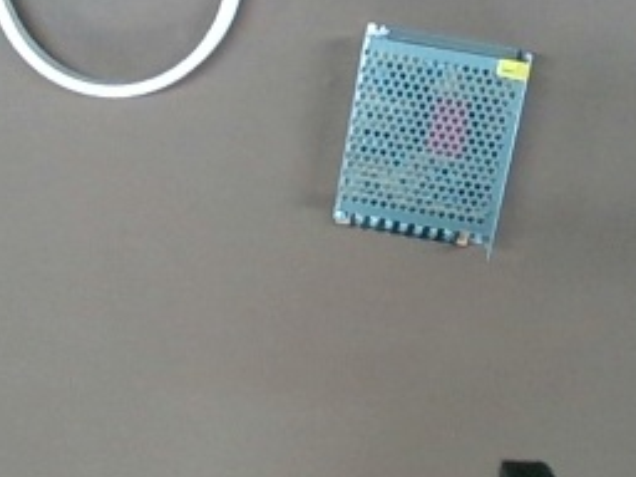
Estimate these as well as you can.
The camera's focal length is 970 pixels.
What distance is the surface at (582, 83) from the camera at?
roughly 608 mm

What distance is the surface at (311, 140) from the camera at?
roughly 625 mm

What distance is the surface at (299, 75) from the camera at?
roughly 614 mm

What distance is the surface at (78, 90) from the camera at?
roughly 600 mm

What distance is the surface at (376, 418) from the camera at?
roughly 676 mm

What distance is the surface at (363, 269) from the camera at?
roughly 647 mm

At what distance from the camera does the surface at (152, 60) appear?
roughly 615 mm

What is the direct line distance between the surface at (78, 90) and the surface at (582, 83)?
roughly 319 mm

